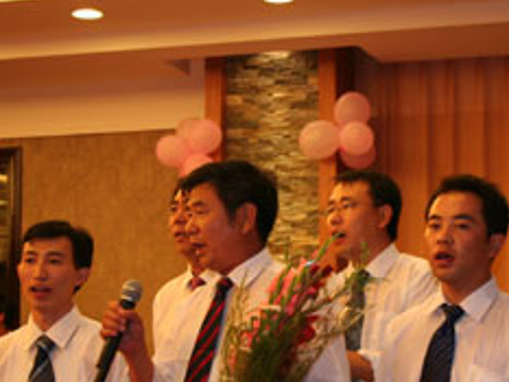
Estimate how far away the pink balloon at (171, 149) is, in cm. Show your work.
Edge pixels: (171, 134), (171, 167)
True span ≈ 21.6 cm
Span in the image = 167 - 134 = 33 px
Focal length ≈ 1090 px
Distance from the camera = focal length * true span / span in the image = 1090 * 21.6 / 33 = 713.5 cm
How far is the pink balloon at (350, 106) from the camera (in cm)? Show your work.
Edge pixels: (333, 109), (372, 109)
True span ≈ 23.7 cm
Span in the image = 372 - 333 = 39 px
Distance from the camera = focal length * true span / span in the image = 1090 * 23.7 / 39 = 662.4 cm
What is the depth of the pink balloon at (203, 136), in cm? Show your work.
Edge pixels: (185, 135), (222, 135)
True span ≈ 23.6 cm
Span in the image = 222 - 185 = 37 px
Distance from the camera = focal length * true span / span in the image = 1090 * 23.6 / 37 = 695.2 cm
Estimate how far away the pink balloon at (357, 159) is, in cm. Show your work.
Edge pixels: (338, 156), (376, 153)
True span ≈ 24.0 cm
Span in the image = sqrt((376 - 338)^2 + (156 - 153)^2) = 38 px
Distance from the camera = focal length * true span / span in the image = 1090 * 24.0 / 38 = 688.4 cm
